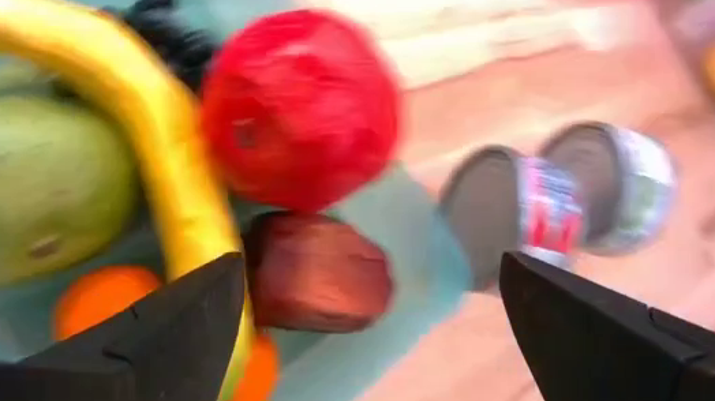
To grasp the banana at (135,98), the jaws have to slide left.
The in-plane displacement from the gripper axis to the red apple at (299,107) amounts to 23 millimetres to the left and 30 millimetres up.
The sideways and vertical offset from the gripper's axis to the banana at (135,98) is 89 millimetres to the left and 30 millimetres up.
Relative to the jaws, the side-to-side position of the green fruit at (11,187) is 124 millimetres to the left.
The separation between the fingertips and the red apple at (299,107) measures 69 millimetres.
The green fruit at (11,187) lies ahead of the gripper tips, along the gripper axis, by 47 millimetres.
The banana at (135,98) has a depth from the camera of 173 millimetres.
